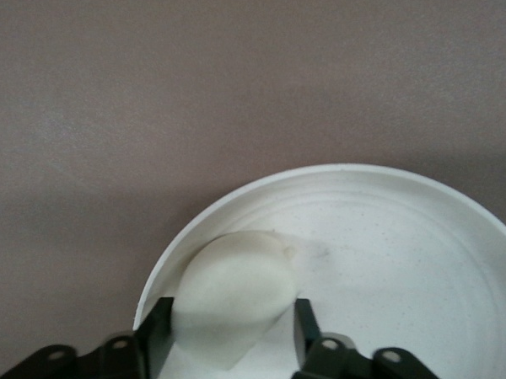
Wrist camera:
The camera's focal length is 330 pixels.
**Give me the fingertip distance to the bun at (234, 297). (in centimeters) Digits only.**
3.4

